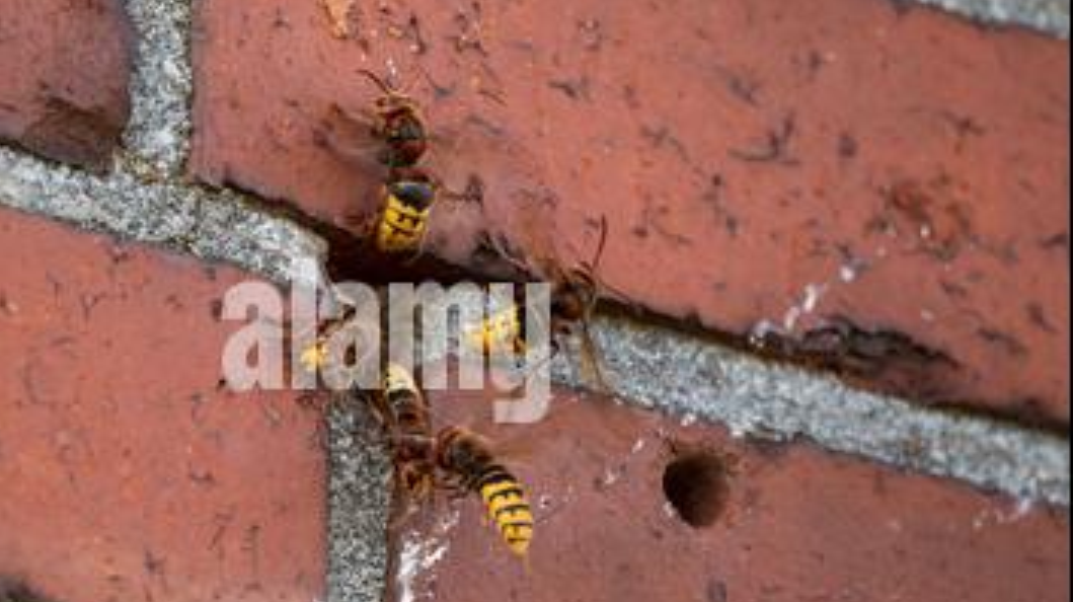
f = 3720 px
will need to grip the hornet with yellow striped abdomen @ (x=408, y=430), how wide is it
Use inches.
0.3 in
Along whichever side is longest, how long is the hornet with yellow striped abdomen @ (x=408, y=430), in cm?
2.5 cm
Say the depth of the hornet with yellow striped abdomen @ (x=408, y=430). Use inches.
26.2 in
